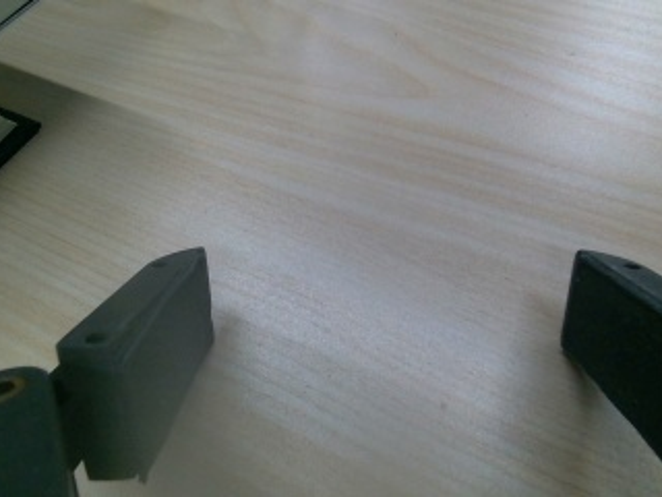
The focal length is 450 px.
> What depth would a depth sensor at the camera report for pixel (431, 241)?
114 mm
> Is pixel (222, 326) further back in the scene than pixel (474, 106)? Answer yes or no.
no
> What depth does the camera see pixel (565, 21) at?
154 mm
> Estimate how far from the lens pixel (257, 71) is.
146 mm
